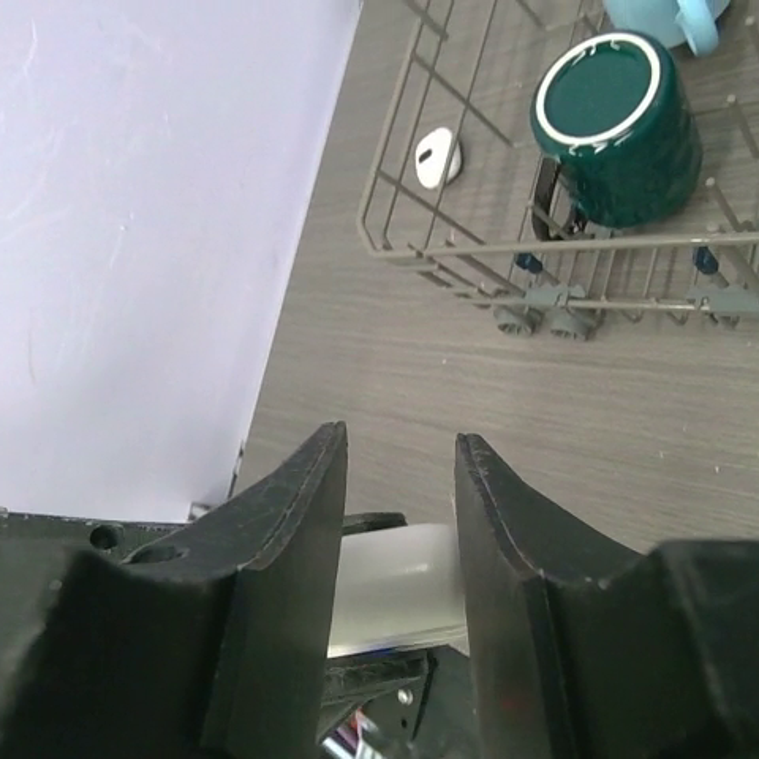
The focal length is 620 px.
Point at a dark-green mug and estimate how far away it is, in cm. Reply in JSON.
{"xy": [609, 109], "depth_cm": 33.6}
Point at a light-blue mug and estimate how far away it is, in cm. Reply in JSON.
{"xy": [690, 22], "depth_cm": 36.3}
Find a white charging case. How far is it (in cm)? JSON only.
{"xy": [434, 146], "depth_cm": 57.0}
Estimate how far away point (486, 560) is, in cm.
8.8
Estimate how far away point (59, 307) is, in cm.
62.4
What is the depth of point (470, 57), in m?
0.598
